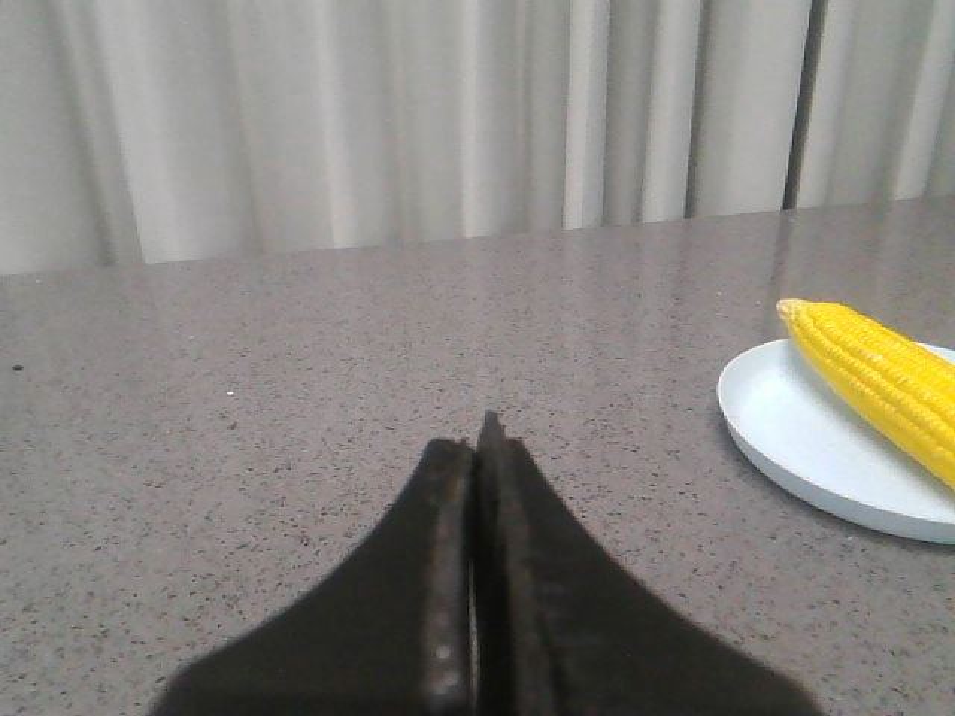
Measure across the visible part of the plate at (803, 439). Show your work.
True span ≈ 14.4 cm
Edges: (728, 362), (919, 539)
Span in pixels = √((919 - 728)² + (539 - 362)²) = 260 px
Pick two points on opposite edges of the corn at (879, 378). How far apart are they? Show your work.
True span ≈ 5.0 cm
Edges: (855, 409), (909, 340)
Span in pixels = √((909 - 855)² + (409 - 340)²) = 88 px
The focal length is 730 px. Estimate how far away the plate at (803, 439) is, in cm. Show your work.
Distance = focal length · true span / span in pixels = 730 · 14.4 / 260 = 40.4 cm
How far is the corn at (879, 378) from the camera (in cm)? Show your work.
Distance = focal length · true span / span in pixels = 730 · 5.0 / 88 = 41.5 cm
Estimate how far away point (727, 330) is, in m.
0.534
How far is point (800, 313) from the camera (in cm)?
45.7
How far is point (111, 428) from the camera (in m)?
0.441
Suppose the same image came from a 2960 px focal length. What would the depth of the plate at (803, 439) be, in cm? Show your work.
Distance = focal length · true span / span in pixels = 2960 · 14.4 / 260 = 163.9 cm
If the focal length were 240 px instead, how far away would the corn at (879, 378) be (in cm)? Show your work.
Distance = focal length · true span / span in pixels = 240 · 5.0 / 88 = 13.6 cm
